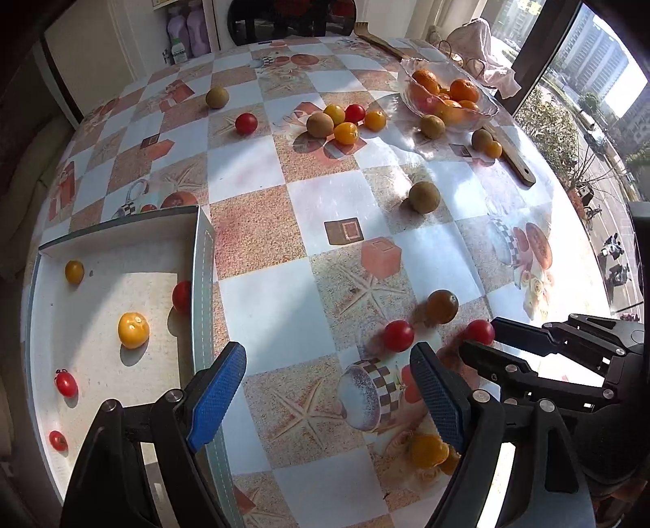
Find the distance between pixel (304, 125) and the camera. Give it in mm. 214
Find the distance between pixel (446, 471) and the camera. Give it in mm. 123
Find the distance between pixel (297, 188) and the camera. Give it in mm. 189
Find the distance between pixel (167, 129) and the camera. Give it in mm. 209
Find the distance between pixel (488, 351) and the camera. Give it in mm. 126
